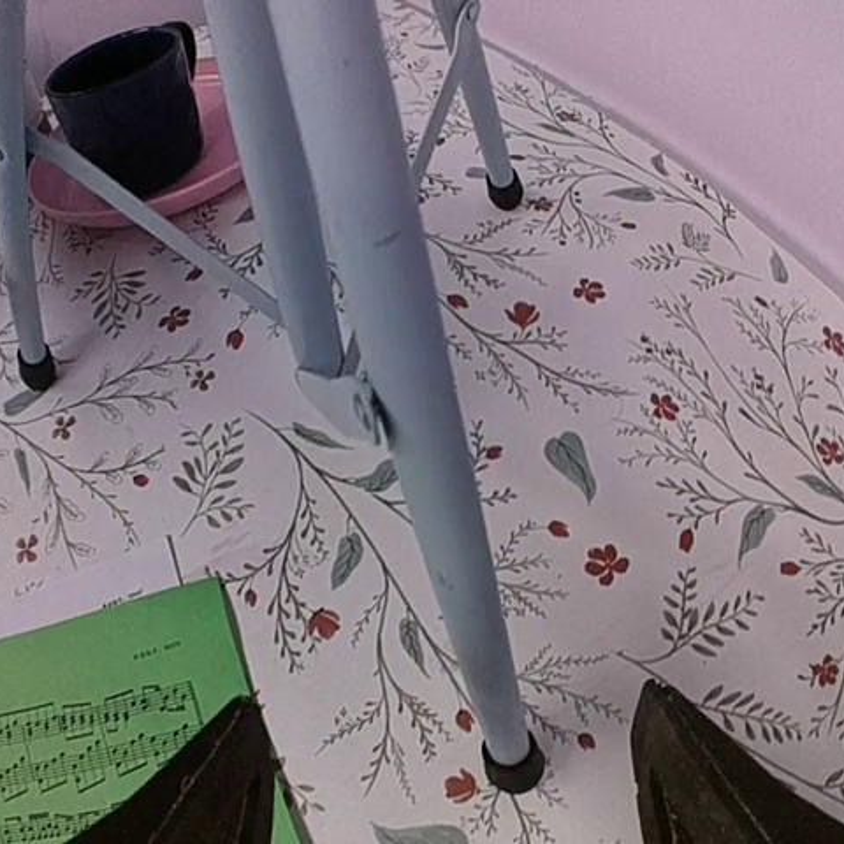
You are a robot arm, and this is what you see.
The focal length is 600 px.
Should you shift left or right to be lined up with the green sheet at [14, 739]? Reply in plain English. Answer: In the photo, the green sheet at [14, 739] is found to the left of the gripper.
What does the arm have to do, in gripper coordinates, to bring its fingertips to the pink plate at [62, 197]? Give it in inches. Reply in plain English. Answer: Measured from the fingertips in the gripper's frame, the pink plate at [62, 197] lies 9.9 inches left, 3.2 inches up and 11.5 inches forward.
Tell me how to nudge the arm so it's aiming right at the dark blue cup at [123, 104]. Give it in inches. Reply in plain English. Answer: The alignment correction needed for the dark blue cup at [123, 104] in the gripper frame is 7.0 inches left and 5.1 inches up.
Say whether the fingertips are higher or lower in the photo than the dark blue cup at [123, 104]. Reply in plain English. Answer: In the photo, the fingertips appear lower than the dark blue cup at [123, 104].
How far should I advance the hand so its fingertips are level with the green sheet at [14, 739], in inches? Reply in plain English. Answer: The approach depth from the fingertips to the green sheet at [14, 739] is about 1.6 inches.
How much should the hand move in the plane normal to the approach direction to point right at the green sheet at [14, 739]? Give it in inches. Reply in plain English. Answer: The alignment correction needed for the green sheet at [14, 739] in the gripper's own frame is 6.9 inches left and 4.1 inches down.
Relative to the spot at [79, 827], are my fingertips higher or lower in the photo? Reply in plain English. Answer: In the photo, the fingertips appear higher than the spot at [79, 827].
